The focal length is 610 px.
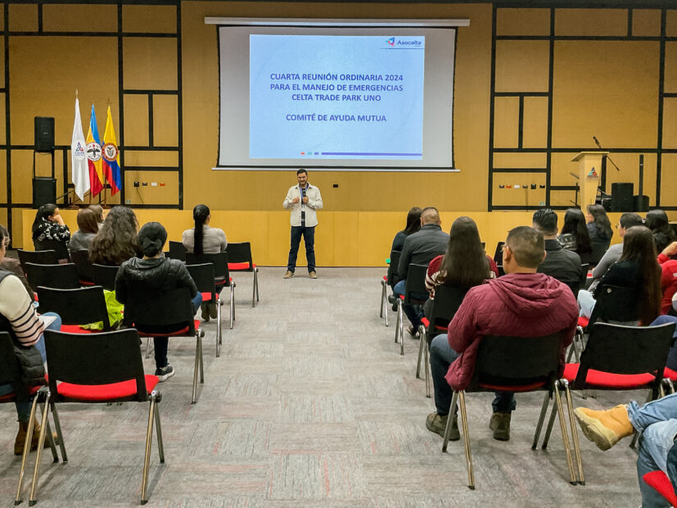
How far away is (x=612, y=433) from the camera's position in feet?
6.97

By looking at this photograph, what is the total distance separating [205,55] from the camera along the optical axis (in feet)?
32.9

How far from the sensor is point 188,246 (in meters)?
5.85

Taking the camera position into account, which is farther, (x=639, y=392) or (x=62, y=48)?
(x=62, y=48)

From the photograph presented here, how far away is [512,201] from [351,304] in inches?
191

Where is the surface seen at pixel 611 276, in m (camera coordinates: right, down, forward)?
(1.58, 0.13, 3.60)

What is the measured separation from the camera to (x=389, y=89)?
9868 millimetres

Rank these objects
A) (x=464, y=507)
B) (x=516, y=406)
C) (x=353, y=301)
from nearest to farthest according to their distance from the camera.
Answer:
(x=464, y=507), (x=516, y=406), (x=353, y=301)

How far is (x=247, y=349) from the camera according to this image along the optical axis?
4.94 meters

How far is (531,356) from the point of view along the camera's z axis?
8.76 ft

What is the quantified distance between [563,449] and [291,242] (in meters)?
6.09

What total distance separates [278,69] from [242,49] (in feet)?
2.33

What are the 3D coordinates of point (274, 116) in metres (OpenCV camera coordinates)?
(-1.03, -2.21, 9.84)

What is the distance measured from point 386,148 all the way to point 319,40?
6.69ft

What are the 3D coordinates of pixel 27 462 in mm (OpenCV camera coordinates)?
(-1454, 974, 2824)

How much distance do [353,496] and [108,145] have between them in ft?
28.0

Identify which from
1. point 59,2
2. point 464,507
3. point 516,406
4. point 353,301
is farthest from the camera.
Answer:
point 59,2

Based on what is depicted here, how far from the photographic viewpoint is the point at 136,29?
32.9ft

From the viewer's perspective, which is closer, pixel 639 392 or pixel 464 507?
pixel 464 507

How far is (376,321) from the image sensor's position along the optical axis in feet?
19.5

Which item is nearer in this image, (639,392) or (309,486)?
(309,486)

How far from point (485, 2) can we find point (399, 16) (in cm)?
143

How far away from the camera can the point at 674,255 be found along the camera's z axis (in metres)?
4.63
